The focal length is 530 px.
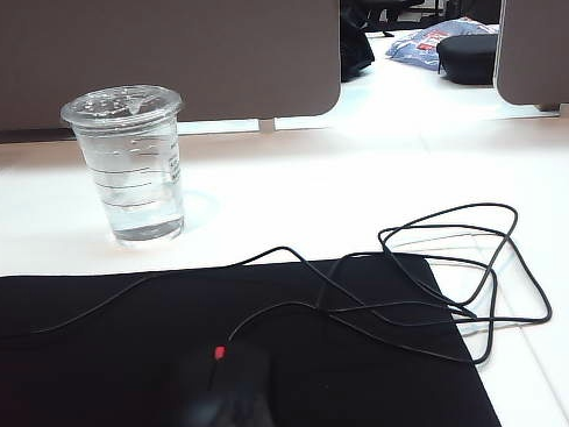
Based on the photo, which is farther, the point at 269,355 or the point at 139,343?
the point at 139,343

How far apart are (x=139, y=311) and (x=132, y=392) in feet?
0.256

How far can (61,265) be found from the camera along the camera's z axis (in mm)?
451

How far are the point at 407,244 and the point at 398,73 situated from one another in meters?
0.586

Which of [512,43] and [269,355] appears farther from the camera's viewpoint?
[512,43]

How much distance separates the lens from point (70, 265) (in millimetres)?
450

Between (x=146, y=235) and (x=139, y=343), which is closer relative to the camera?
(x=139, y=343)

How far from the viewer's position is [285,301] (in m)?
0.374

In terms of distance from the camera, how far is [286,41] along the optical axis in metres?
0.647

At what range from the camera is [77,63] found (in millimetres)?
674

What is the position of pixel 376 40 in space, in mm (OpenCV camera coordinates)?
(215, -405, 1234)

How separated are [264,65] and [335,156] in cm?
15.1

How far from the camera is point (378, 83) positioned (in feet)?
2.942

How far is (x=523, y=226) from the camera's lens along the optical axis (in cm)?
44.9

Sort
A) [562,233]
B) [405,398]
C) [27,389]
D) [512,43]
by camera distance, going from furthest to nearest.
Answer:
[512,43], [562,233], [27,389], [405,398]

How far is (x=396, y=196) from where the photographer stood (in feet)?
1.706

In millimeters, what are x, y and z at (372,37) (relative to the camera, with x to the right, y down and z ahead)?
(212, -421, 1266)

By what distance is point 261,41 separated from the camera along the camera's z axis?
648mm

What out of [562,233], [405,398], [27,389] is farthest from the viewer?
[562,233]

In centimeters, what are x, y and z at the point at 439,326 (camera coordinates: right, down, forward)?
(10.1, 7.3, 34.2)

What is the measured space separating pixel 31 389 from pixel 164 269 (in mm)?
137

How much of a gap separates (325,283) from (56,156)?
1.500 feet

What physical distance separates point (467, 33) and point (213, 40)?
560 millimetres
